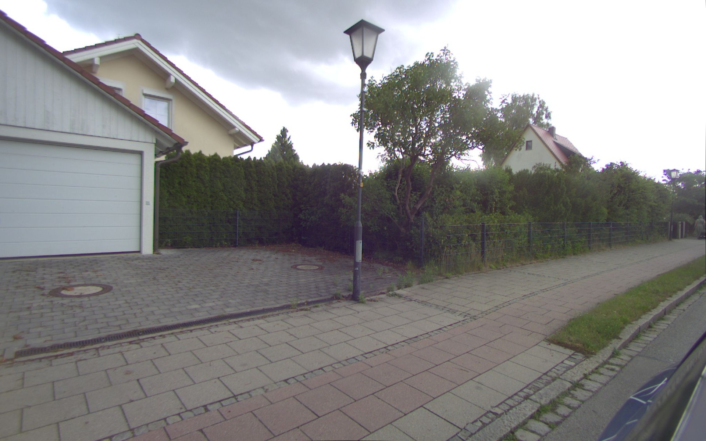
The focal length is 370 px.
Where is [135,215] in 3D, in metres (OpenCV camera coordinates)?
(-4.90, -0.01, 8.40)

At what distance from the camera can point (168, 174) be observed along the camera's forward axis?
10.1 metres

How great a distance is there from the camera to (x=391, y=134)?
6.79m

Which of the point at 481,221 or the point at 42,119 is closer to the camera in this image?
the point at 42,119

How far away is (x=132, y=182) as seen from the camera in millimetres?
8360

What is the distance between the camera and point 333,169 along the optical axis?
445 inches

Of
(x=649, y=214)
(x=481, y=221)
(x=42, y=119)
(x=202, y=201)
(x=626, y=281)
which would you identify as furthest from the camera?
(x=649, y=214)

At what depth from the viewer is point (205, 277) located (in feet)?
21.7

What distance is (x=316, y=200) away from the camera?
11.8 metres

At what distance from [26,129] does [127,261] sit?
3.07 metres

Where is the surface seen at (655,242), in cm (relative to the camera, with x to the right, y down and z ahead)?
(1546, 126, 1835)

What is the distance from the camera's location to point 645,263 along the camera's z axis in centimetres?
1044

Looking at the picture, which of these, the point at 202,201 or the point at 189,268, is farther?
the point at 202,201

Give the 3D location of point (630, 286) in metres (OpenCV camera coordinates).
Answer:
(5.56, 1.32, 7.21)

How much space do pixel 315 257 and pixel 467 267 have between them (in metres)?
3.71

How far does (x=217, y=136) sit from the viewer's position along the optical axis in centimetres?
1595

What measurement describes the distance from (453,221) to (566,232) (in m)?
5.34

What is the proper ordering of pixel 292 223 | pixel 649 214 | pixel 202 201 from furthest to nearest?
pixel 649 214
pixel 292 223
pixel 202 201

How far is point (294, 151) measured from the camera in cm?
3698

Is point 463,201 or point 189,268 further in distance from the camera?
point 463,201

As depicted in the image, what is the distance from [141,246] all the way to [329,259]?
14.4 feet

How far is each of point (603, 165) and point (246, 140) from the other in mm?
18070

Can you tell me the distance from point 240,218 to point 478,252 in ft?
23.0
